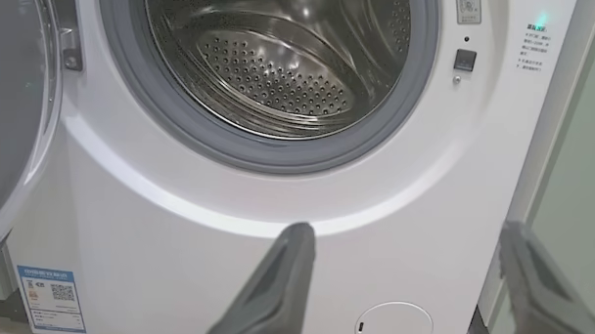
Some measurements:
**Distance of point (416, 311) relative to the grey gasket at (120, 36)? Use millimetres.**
485 mm.

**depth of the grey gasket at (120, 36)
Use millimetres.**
540 mm.

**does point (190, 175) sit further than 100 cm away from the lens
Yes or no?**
No.

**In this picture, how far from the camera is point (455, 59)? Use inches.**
19.7 in.

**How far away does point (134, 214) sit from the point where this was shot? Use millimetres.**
622 mm.

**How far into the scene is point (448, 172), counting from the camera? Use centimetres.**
54.6 cm.

